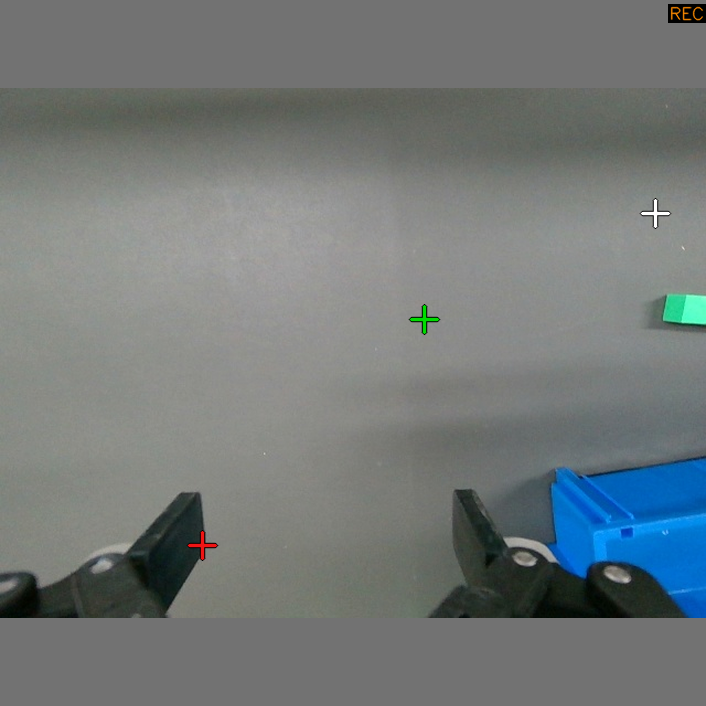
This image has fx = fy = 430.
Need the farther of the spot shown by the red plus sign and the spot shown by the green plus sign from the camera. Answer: The spot shown by the green plus sign is deeper.
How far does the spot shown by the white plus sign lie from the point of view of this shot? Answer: Roughly 54.7 centimeters.
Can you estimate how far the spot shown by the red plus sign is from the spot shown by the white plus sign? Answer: About 64.6 centimeters, straight-line.
